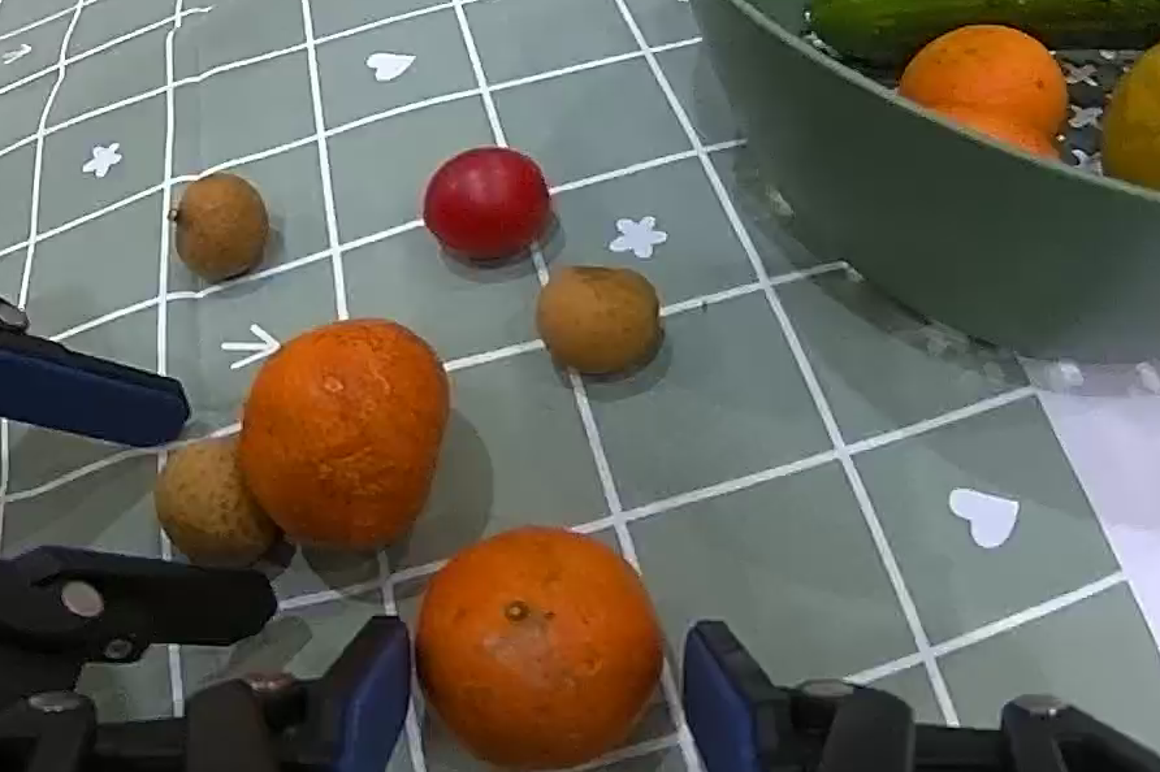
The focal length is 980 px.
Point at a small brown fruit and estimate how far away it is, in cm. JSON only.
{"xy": [219, 224], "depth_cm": 23.3}
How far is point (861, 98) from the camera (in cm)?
14.4
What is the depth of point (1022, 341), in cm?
18.2
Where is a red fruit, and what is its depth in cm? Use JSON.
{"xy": [485, 200], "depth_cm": 22.3}
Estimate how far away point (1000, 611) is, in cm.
17.7
